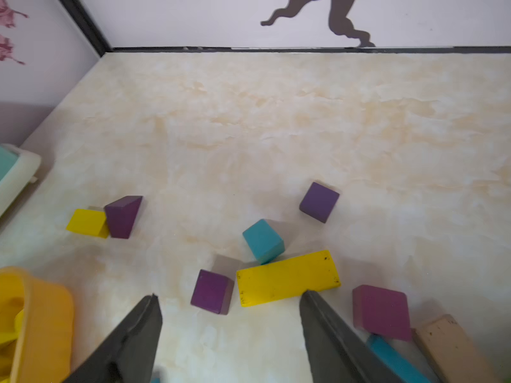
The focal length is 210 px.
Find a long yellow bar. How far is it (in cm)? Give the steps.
Position in the image: (281, 280)
Edge pixels: (239, 290), (335, 267)
Size in pixels = √((335 - 239)² + (290 - 267)²) = 99 px
Actual size ≈ 9.0 cm
Distance = focal length · actual size / size in pixels = 210 · 9.0 / 99 = 19.1 cm
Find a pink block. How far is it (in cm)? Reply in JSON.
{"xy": [379, 305], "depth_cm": 16.1}
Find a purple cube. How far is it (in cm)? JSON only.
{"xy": [211, 298], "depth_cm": 19.1}
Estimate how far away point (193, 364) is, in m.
0.196
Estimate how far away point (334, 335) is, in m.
0.067
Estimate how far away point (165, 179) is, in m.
0.308
